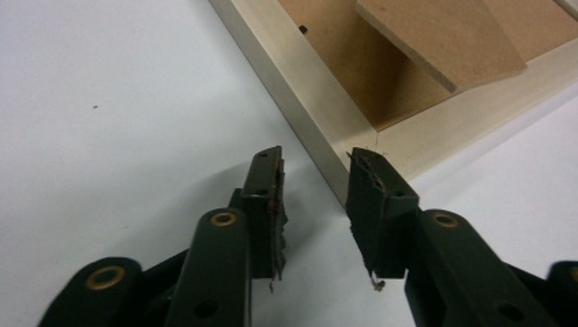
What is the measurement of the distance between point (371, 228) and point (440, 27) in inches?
2.71

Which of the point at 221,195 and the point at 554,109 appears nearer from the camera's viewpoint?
the point at 221,195

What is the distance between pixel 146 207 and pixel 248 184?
0.055m

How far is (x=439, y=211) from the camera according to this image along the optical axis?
2.85 inches

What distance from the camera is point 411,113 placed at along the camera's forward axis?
0.132 meters

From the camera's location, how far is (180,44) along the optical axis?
0.148m

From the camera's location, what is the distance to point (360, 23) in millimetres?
162

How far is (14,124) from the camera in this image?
0.115 metres

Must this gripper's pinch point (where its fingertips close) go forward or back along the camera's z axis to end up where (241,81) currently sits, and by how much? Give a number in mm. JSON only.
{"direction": "forward", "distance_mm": 32}

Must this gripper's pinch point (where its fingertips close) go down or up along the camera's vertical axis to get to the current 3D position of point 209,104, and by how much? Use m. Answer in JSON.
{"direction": "up", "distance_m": 0.035}

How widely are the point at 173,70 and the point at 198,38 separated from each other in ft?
0.080

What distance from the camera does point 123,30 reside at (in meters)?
0.145

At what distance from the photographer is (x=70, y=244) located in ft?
0.332

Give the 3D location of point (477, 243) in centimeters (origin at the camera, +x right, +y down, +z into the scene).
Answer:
(3.9, 1.7, 6.2)

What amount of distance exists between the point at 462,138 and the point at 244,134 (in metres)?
0.101

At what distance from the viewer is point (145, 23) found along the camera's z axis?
0.150m

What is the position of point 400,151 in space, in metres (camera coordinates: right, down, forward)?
(0.042, -0.005, 0.112)

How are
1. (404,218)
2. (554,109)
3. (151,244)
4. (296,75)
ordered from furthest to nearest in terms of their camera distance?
(554,109) > (296,75) > (151,244) > (404,218)

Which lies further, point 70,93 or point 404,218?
point 70,93

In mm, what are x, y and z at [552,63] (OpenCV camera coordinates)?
(156, -59, 173)

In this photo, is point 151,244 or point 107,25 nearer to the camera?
point 151,244

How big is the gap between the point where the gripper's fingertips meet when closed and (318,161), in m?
0.019

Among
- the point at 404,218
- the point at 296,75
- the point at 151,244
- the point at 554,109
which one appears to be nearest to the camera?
the point at 404,218

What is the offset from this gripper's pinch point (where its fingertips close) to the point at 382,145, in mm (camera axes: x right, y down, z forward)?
(25, -14, -3)

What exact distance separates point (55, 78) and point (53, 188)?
0.052m

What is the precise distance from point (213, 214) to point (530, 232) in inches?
6.00

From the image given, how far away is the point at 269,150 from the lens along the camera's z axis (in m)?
0.098
